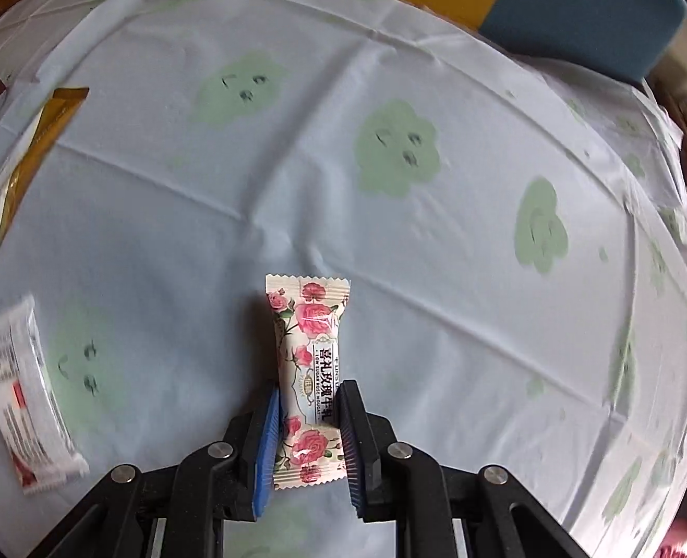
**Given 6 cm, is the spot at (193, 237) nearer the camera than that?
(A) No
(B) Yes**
A

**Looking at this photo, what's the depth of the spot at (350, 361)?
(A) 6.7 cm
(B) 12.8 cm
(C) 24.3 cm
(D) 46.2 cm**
B

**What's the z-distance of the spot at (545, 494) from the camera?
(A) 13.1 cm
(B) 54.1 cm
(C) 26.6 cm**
A

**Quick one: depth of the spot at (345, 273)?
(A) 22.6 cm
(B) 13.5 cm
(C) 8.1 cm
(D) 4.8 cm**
B

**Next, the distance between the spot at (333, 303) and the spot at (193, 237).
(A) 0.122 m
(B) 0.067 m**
B

